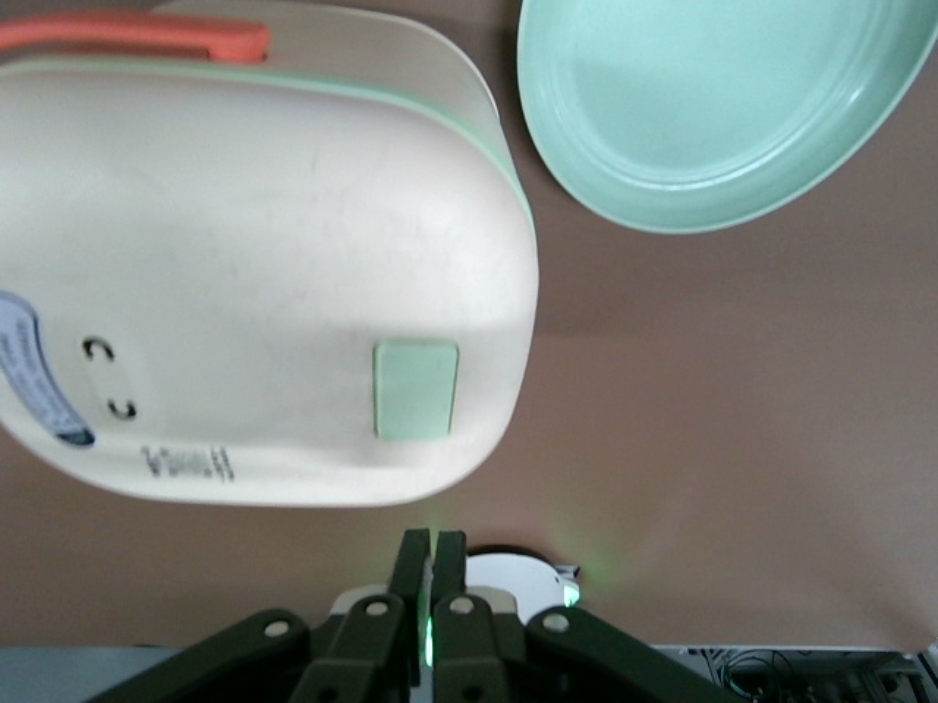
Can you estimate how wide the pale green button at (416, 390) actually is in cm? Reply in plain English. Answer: In reality, the pale green button at (416, 390) is 2.6 centimeters wide.
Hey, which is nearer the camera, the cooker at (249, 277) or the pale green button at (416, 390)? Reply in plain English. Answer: Depth-wise, of the cooker at (249, 277) and the pale green button at (416, 390), the nearer is the cooker.
